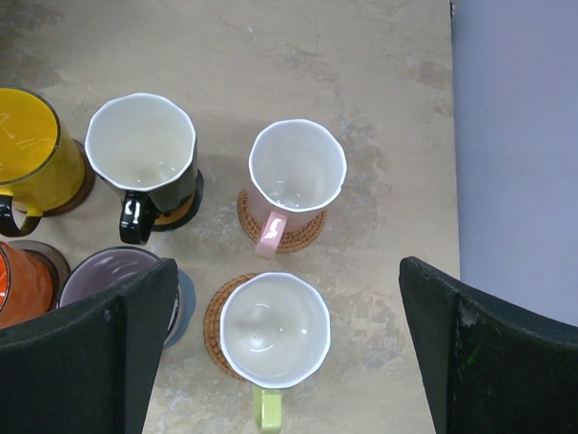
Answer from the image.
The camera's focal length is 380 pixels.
Looking through the camera, point <391, 164> is about 468 mm away.
From where the picture was taken, point <191, 247> is about 394 mm away.
As far as I can tell, point <371, 121> is 479 mm from the camera.
Relative to the camera, point <361, 233> sits at a depth of 435 mm.
Point <472, 398> has a depth from the camera of 89 mm.
In terms of distance to the camera, between point <20, 313> and point <59, 257> the larger belongs to point <59, 257>.
The segment joining point <59, 257> and point <191, 247> has a length of 126 mm.
Straight-line distance, point <391, 164> to point <20, 313>: 407 mm.
